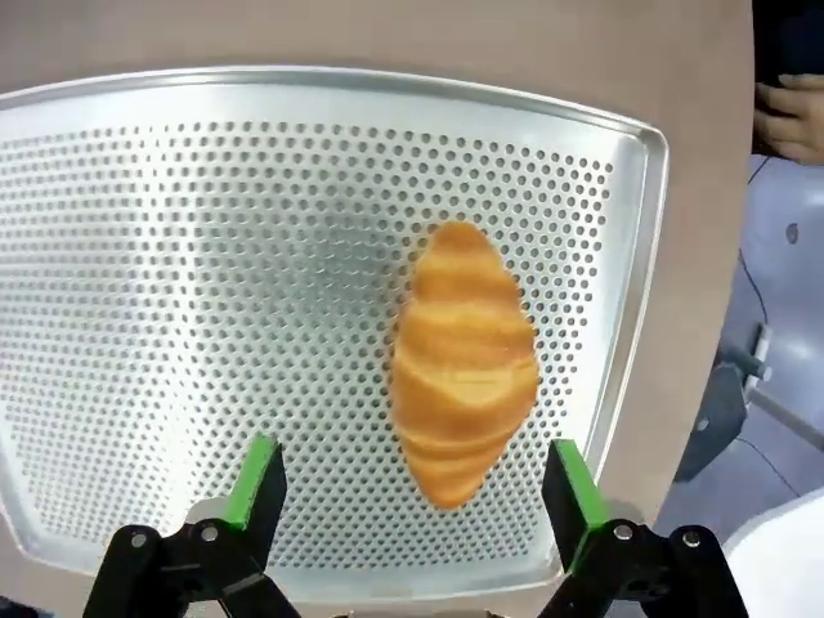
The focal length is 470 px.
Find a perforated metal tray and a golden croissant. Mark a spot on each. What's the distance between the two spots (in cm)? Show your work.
Perforated metal tray: pixel (215, 228), depth ≈ 20.1 cm
Golden croissant: pixel (465, 367), depth ≈ 18.8 cm
Offset in the image plane ≈ 12.9 cm
Depth offset = 20.1 - 18.8 = 1.3 cm
Distance = √(offset in the image plane² + depth offset²) = √(12.9² + 1.3²) = 13.0 cm
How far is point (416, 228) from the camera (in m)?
0.22
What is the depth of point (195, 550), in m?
0.08
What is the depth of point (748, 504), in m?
1.65
